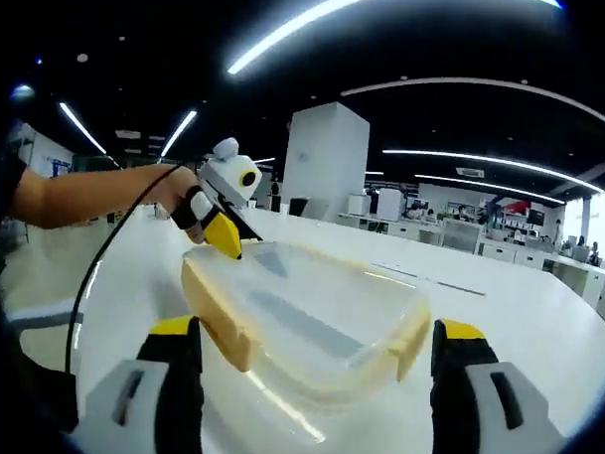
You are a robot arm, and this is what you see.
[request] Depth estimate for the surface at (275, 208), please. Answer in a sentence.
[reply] From where the picture was taken, the surface at (275, 208) is about 4.220m away.
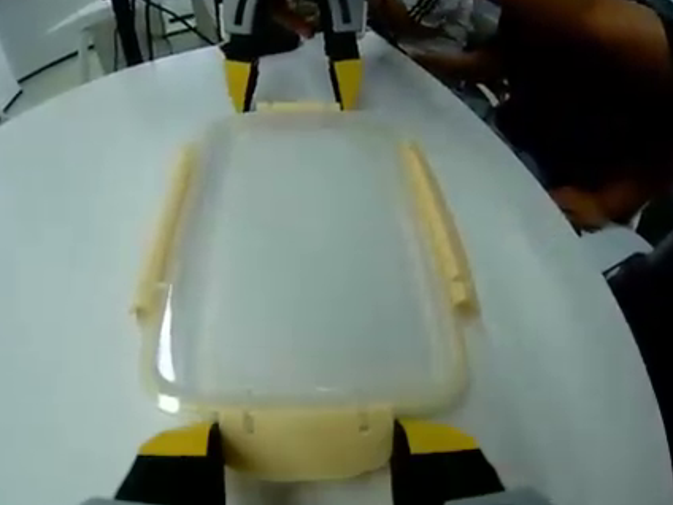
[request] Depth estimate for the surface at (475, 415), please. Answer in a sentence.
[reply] From where the picture was taken, the surface at (475, 415) is about 0.124m away.
